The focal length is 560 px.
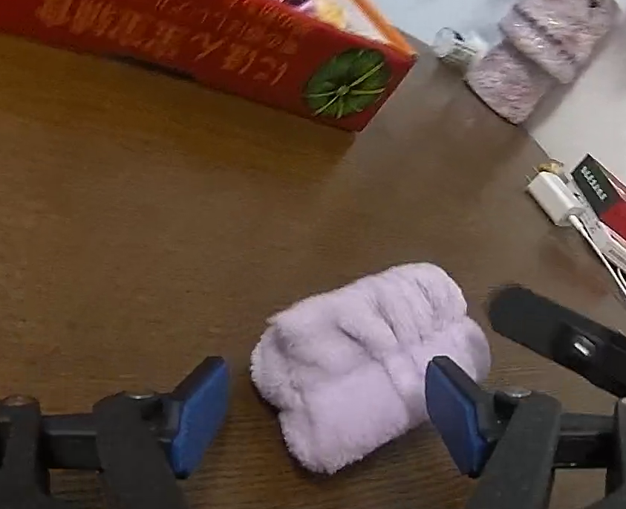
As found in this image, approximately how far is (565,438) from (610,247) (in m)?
0.516

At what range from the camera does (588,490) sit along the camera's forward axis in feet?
0.817

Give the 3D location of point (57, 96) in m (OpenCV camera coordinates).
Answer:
(-0.121, -0.073, 0.235)

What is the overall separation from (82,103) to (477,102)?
596 millimetres

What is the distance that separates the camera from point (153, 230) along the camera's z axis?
0.702 ft

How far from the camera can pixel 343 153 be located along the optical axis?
0.357 meters

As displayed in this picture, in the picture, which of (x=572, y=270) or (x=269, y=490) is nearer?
(x=269, y=490)

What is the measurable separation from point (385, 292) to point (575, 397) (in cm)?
20.3

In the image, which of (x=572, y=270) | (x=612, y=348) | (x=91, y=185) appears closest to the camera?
(x=612, y=348)

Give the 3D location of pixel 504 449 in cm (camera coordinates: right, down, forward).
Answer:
(3.1, 3.2, 8.2)

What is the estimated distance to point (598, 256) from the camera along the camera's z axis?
21.32 inches

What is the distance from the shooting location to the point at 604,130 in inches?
27.19

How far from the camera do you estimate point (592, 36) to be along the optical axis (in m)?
0.644

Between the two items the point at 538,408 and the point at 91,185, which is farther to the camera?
the point at 91,185

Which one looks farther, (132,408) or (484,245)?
(484,245)

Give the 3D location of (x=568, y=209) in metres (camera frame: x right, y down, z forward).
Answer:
(0.253, -0.043, 0.510)

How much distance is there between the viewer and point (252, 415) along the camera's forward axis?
18.2 cm

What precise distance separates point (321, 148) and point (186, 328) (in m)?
0.186

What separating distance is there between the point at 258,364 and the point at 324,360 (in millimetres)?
26

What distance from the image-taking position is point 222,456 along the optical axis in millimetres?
164

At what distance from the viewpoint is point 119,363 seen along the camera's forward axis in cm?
16.6

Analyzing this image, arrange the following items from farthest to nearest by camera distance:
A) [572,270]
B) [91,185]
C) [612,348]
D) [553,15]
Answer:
[553,15], [572,270], [91,185], [612,348]

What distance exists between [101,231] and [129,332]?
1.76 inches
